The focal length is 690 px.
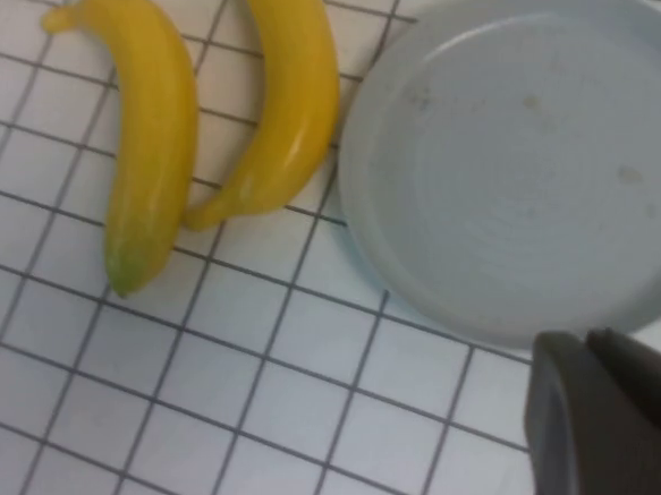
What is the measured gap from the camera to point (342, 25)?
1.258 feet

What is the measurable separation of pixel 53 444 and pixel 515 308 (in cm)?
24.6

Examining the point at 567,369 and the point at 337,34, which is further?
the point at 337,34

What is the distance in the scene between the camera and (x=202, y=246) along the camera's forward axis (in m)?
0.368

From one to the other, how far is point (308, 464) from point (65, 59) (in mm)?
271

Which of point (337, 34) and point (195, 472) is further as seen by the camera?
point (337, 34)

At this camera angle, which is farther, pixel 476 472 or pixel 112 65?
pixel 112 65

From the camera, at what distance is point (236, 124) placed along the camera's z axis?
38.0 centimetres

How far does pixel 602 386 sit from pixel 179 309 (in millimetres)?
293

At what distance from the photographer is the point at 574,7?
13.90 inches

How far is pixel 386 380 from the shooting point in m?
0.338

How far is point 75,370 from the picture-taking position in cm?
36.5

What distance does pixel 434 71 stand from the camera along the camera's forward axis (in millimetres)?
364

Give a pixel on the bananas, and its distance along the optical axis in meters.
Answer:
(149,131), 0.344 meters

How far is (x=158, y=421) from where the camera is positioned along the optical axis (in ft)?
1.156

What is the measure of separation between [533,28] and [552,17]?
11mm

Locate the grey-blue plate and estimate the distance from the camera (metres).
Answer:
(516, 153), 0.349 metres

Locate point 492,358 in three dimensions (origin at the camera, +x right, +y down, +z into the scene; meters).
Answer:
(0.078, 0.054, 0.333)

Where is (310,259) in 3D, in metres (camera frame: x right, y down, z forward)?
(-0.011, 0.007, 0.358)
